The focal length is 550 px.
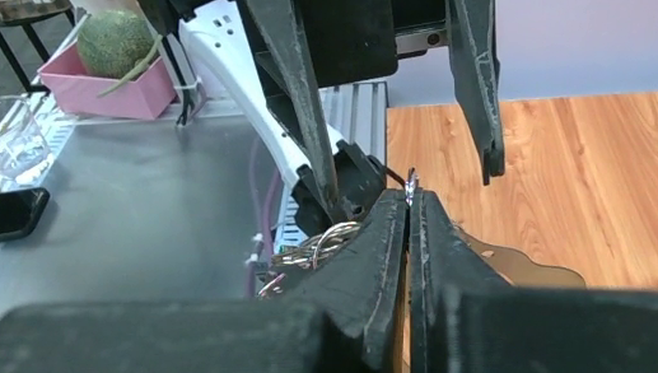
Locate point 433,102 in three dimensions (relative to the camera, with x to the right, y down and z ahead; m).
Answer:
(0.167, -0.133, 0.847)

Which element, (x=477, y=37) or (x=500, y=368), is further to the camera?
(x=477, y=37)

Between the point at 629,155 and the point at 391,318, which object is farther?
the point at 629,155

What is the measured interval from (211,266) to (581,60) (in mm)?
586

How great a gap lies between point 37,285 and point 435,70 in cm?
58.0

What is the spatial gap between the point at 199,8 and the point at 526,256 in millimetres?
428

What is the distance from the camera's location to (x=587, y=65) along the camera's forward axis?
767mm

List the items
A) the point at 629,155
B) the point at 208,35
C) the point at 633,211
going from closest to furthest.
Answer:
1. the point at 208,35
2. the point at 633,211
3. the point at 629,155

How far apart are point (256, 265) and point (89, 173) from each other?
1.009 feet

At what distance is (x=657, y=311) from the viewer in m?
0.03

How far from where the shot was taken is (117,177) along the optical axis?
78.3 cm

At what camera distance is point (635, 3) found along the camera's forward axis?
687mm

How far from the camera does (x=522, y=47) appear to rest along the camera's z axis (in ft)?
2.49

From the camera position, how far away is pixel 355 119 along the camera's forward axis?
79.1 centimetres

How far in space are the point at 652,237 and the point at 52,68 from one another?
33.83 inches

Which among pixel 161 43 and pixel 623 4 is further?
pixel 161 43

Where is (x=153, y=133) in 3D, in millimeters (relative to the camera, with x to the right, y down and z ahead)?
(-251, -80, 837)

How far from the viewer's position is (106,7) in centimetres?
90.3

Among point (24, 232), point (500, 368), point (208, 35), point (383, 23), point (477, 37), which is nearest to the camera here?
point (500, 368)

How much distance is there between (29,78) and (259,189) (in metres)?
1.58

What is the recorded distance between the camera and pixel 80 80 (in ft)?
2.71

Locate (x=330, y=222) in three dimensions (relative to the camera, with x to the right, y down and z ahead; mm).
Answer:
(4, 32, 521)

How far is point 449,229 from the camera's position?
111mm
